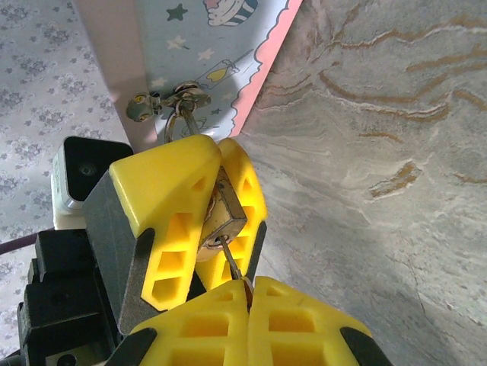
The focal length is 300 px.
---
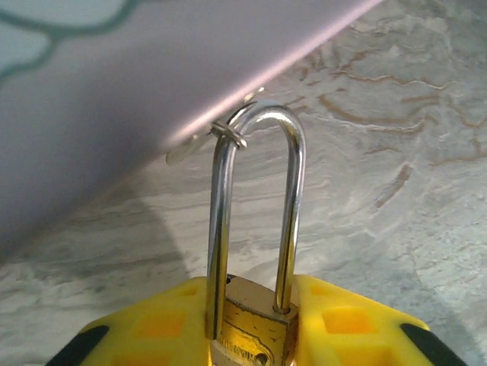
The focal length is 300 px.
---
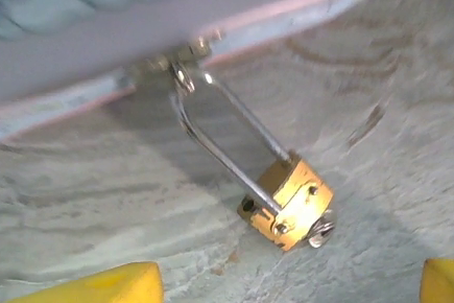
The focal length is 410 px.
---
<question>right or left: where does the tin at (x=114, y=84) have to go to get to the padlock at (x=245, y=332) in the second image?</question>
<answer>Right</answer>
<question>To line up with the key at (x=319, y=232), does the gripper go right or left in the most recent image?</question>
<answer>Right</answer>
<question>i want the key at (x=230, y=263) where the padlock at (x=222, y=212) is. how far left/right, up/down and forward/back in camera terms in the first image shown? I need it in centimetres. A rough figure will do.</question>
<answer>Left by 0 centimeters, up by 2 centimeters, forward by 0 centimeters</answer>
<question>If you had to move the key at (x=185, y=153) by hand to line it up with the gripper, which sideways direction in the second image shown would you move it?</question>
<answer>Right</answer>
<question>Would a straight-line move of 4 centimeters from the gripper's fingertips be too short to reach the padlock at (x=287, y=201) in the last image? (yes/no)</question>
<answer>Yes</answer>
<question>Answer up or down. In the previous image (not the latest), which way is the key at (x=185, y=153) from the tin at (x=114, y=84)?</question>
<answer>Down</answer>
